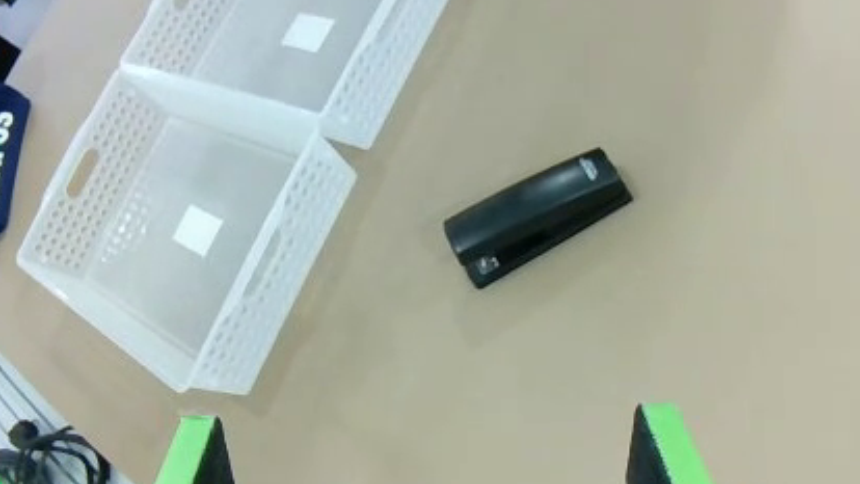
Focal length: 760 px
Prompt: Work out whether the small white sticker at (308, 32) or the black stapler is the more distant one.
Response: the small white sticker

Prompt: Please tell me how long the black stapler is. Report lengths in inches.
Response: approx. 4.4 in

